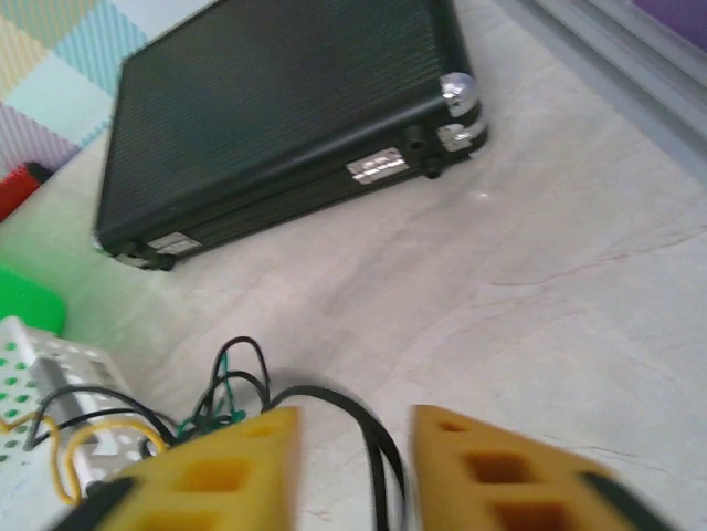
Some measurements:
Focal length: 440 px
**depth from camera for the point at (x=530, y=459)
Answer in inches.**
Close to 2.7 in.

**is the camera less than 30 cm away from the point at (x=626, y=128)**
Yes

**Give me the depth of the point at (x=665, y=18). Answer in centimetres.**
29.3 cm or so.

